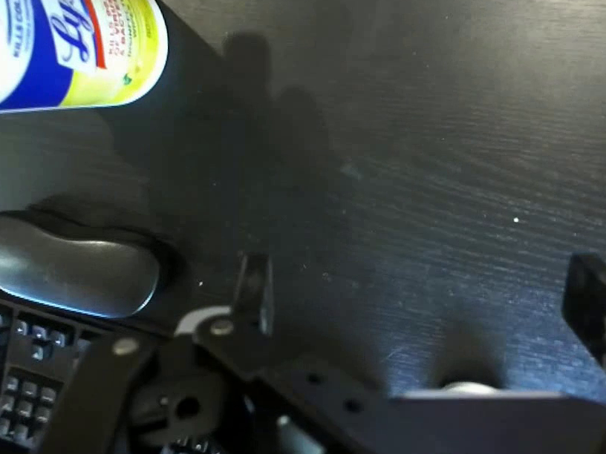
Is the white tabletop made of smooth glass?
No, it's dark with a wood-grain look

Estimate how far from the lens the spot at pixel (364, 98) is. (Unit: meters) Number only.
0.430

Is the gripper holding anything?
Nothing can be seen held in it

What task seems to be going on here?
Unclear; perhaps reaching for something on the desk

